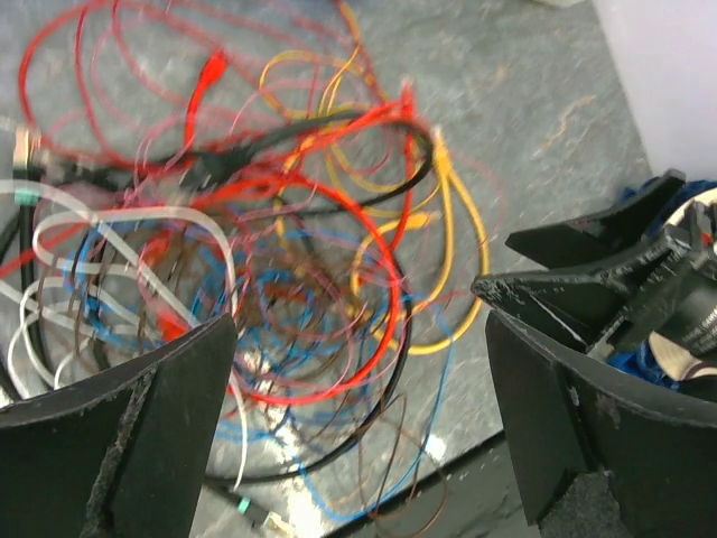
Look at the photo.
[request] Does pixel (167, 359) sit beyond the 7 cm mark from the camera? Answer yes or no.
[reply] yes
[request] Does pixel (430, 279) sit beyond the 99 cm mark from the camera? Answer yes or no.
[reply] no
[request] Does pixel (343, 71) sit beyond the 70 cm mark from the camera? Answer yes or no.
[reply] no
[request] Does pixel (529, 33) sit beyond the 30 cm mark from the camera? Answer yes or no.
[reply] yes
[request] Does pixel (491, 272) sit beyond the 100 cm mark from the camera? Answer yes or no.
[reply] no
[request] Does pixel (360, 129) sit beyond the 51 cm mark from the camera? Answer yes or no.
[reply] no
